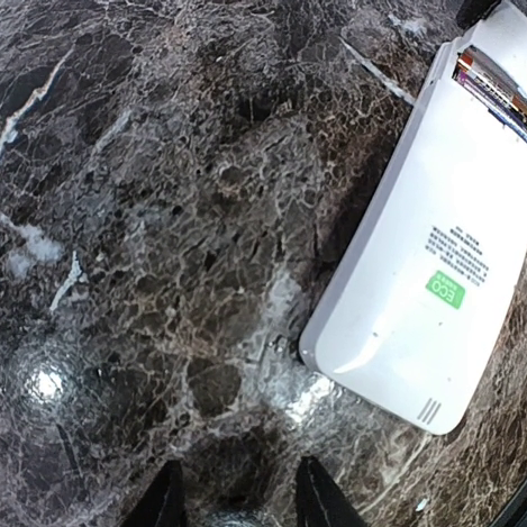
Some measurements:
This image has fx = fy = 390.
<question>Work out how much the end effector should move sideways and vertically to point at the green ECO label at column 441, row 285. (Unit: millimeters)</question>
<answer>Right 55 millimetres / up 44 millimetres.</answer>
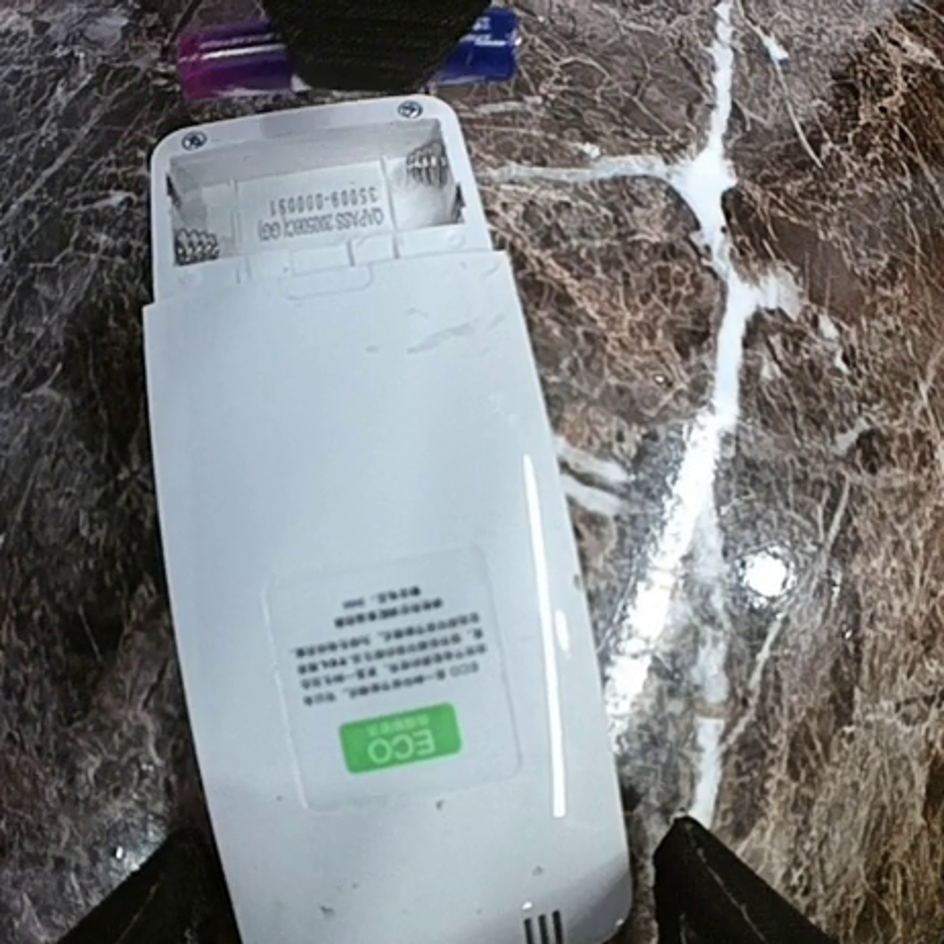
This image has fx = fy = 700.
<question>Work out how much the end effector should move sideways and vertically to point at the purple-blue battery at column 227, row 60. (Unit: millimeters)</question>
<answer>Left 26 millimetres / up 106 millimetres.</answer>
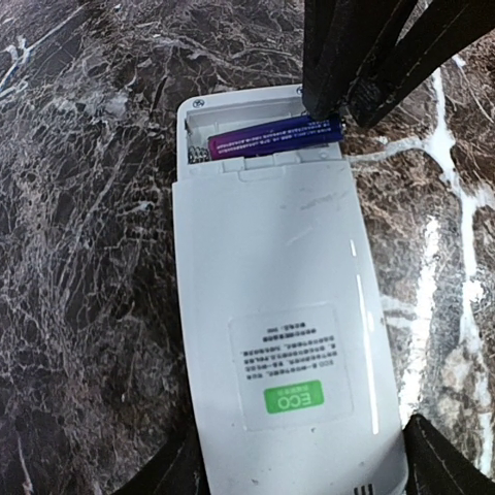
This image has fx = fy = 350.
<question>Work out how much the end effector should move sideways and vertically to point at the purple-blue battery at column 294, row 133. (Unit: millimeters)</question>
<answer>Left 4 millimetres / up 77 millimetres.</answer>
